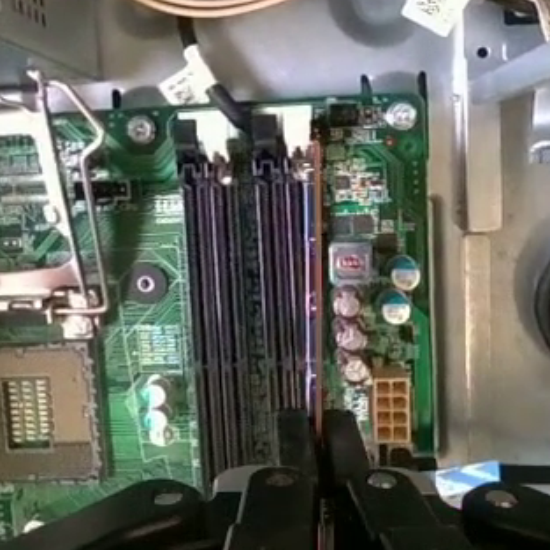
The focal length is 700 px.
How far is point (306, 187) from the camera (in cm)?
18.4
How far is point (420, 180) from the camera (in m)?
0.191
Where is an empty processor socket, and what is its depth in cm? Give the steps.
Pixel: (30, 412)
Opposite edges: (27, 349), (32, 479)
Span in pixels = √((32 − 27)² + (479 − 349)²) = 130 px
Actual span ≈ 3.9 cm
Distance from the camera = focal length × actual span ÷ span in pixels = 700 × 3.9 ÷ 130 = 21.0 cm
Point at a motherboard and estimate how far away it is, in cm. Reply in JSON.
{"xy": [6, 341], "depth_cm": 20.0}
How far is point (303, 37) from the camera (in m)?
0.198
